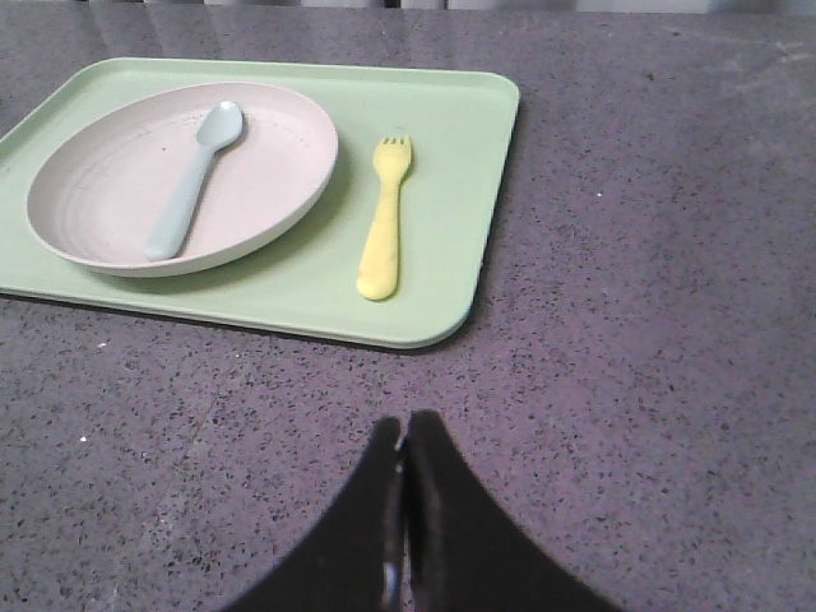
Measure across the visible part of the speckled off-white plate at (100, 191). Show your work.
Real size ~ 19.2 cm
Edge pixels: (30, 222), (337, 138)
Size in pixels = sqrt((337 - 30)**2 + (222 - 138)**2) = 318 px
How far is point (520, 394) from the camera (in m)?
0.300
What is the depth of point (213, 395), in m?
0.315
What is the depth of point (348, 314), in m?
0.341
